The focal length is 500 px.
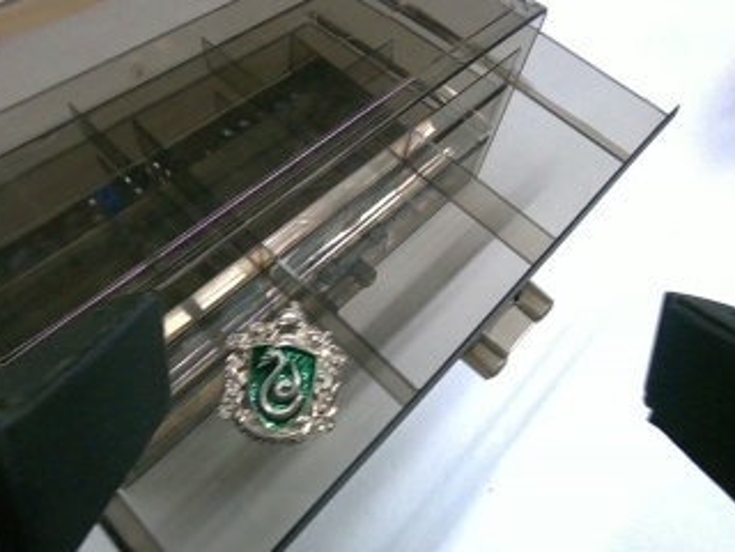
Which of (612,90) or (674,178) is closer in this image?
(612,90)

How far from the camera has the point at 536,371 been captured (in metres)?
0.240

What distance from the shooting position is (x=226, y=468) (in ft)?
0.677

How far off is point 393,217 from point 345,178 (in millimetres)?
56

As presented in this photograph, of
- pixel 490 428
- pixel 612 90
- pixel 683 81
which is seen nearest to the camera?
pixel 612 90

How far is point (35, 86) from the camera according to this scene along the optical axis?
0.291 m

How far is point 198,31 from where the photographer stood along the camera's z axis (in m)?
0.243

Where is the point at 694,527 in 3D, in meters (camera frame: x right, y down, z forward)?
(0.140, 0.107, 0.212)

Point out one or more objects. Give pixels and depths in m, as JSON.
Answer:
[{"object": "drawer handle", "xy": [501, 336], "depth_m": 0.148}, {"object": "badge", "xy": [285, 387], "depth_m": 0.141}]

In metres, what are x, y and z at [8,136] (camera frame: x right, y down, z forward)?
(-0.148, -0.057, 0.202)

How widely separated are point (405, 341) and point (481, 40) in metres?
0.133

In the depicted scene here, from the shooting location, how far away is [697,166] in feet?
1.039

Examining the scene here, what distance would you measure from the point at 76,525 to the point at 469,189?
0.150 meters

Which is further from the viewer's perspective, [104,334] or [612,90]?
[612,90]

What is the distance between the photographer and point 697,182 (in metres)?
0.310

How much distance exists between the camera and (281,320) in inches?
5.69

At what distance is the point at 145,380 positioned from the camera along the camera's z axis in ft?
0.260

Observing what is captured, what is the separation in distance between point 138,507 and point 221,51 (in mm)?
219
